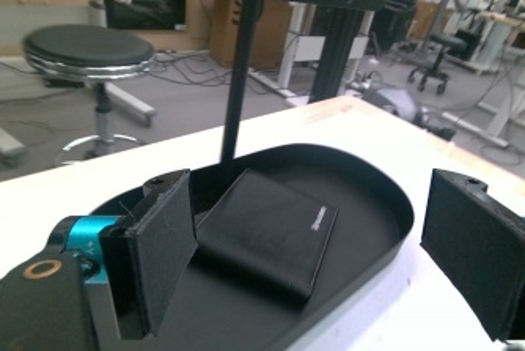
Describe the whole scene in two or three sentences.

A black tray with rounded ends sits on a light tabletop, holding a flat black item that looks like a wallet, with black gripper fingers on either side of the view. Behind the table is a workspace with a round black stool, a cardboard box, cables on a grey floor and other furniture.

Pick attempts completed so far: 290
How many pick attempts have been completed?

290 pick attempts

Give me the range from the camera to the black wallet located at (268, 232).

26.9 cm

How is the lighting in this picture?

Bright, with the tabletop washed out

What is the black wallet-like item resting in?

A black tray

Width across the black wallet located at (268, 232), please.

9.5 cm

